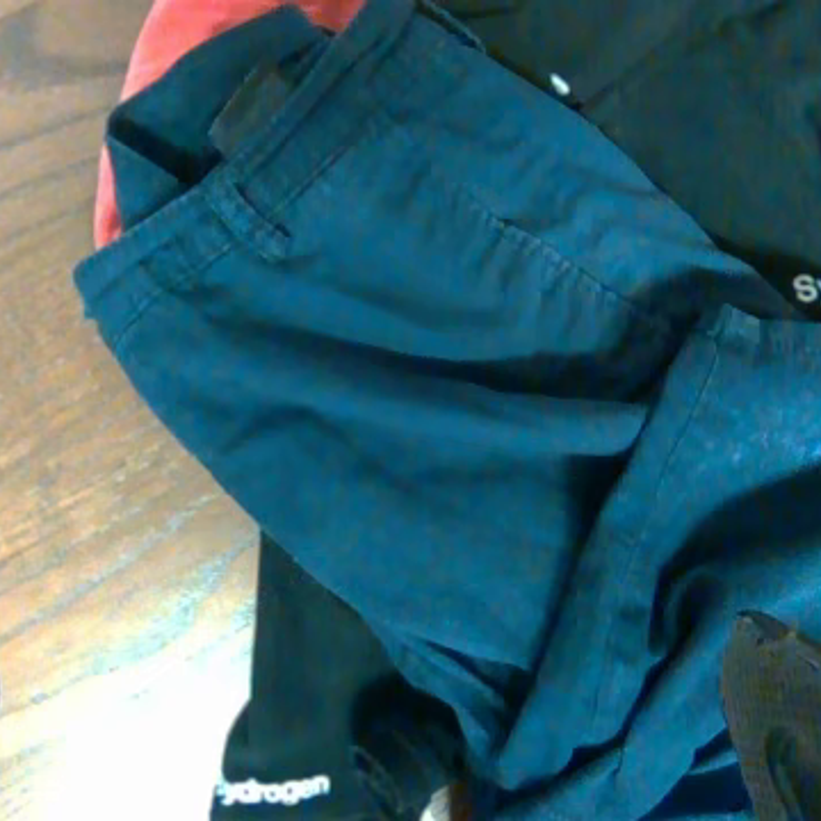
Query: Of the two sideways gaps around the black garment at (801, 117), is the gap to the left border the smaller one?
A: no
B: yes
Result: A
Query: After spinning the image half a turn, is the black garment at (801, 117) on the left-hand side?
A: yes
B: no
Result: A
